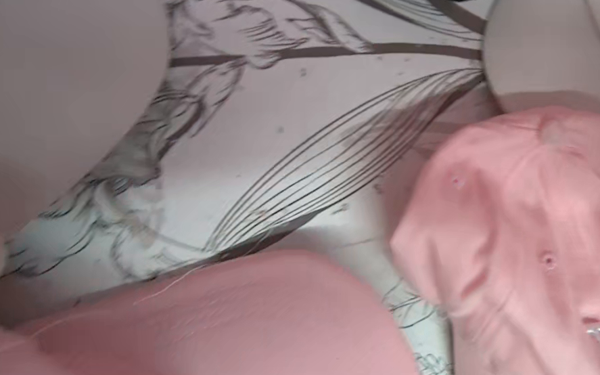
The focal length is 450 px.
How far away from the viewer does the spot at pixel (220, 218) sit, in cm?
It's 22.7 centimeters away.
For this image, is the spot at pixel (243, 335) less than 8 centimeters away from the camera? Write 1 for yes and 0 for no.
0
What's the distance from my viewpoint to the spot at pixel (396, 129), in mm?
About 245 millimeters.
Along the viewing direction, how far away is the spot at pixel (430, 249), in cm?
Estimated at 19.8 centimeters.
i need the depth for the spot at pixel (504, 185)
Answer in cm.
The depth is 21.8 centimeters.
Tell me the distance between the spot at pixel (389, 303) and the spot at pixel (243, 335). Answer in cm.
Looks like 8.2 centimeters.
